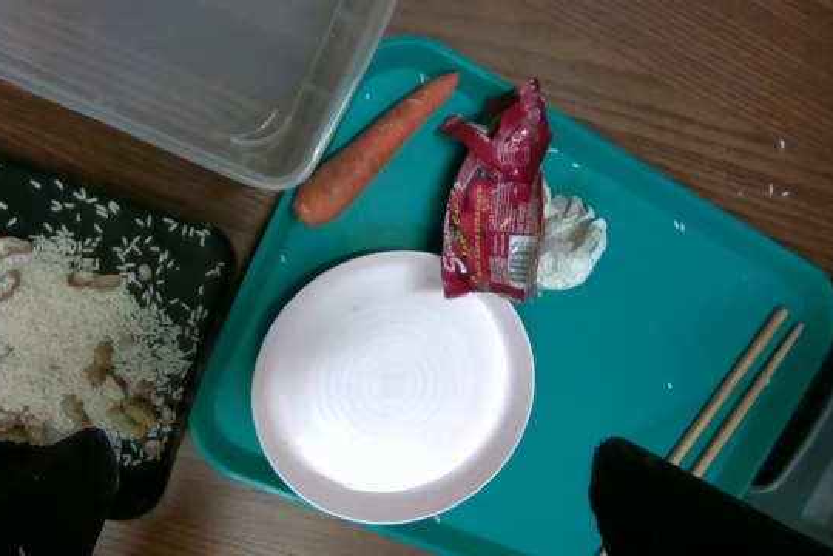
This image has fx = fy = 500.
Question: Project the fingertip-to-shallow black rectangular tray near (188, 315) vector onto the approach axis: how long is it? Reply in plain English.
Answer: Only counting the approach direction, the shallow black rectangular tray is forward of the fingertip plane by 0.206 m.

Question: Looking at the gripper, is the shallow black rectangular tray off to its left or its right? Reply in plain English.
Answer: The shallow black rectangular tray lies to the gripper's left.

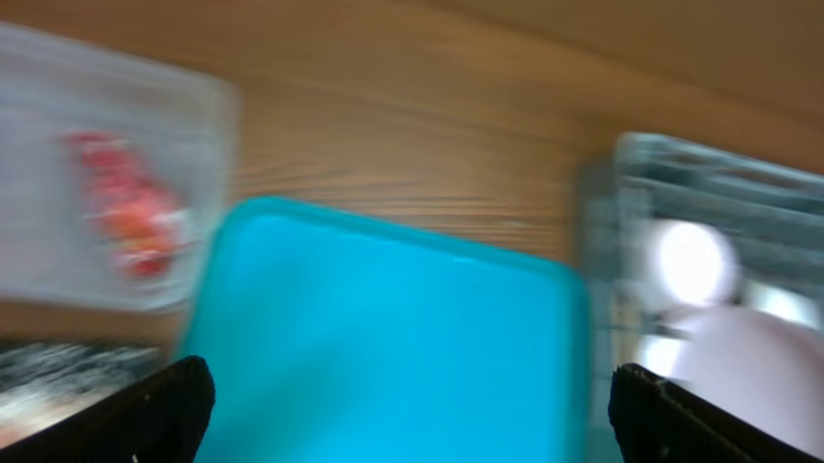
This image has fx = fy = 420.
Question: Project the fingertip-to-red wrapper near (122, 220) vector onto the approach axis: how long is it? Reply in plain English.
Answer: Only counting the approach direction, the red wrapper near (122, 220) is forward of the fingertip plane by 0.263 m.

Question: Looking at the gripper, is the red wrapper near (122, 220) off to its left or its right? Reply in plain English.
Answer: The red wrapper near (122, 220) lies to the gripper's left.

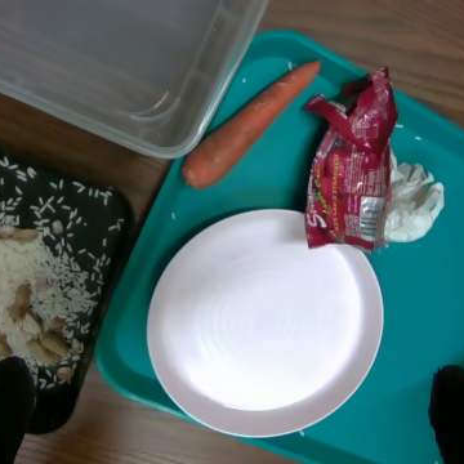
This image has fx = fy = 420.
Question: Project the fingertip-to-plate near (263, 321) vector onto the approach axis: how long is it? Reply in plain English.
Answer: Only counting the approach direction, the plate is forward of the fingertip plane by 0.201 m.

Question: Looking at the gripper, is the plate off to its left or its right? Reply in plain English.
Answer: The plate lies to the gripper's right.

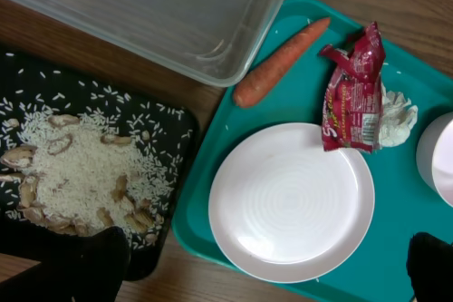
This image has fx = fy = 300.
Question: Project the fingertip-to-teal tray near (387, 238) vector onto the approach axis: how long is it? Reply in plain English.
Answer: Only counting the approach direction, the teal tray near (387, 238) is forward of the fingertip plane by 0.210 m.

Question: Looking at the gripper, is the teal tray near (387, 238) off to its left or its right? Reply in plain English.
Answer: The teal tray near (387, 238) lies to the gripper's right.

